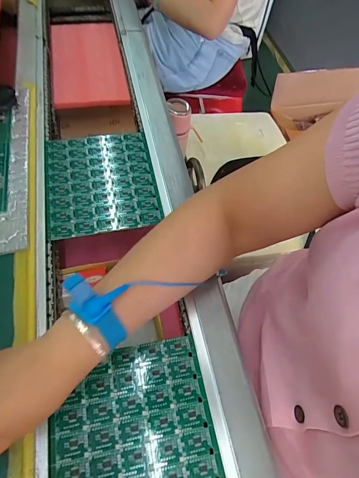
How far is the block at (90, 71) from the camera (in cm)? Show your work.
Edge pixels: (90, 23), (90, 106)
Real size ≈ 18.1 cm
Apparent size = 106 - 23 = 83 px
Focal length ≈ 310 px
Distance from the camera = focal length · real size / apparent size = 310 · 18.1 / 83 = 67.6 cm
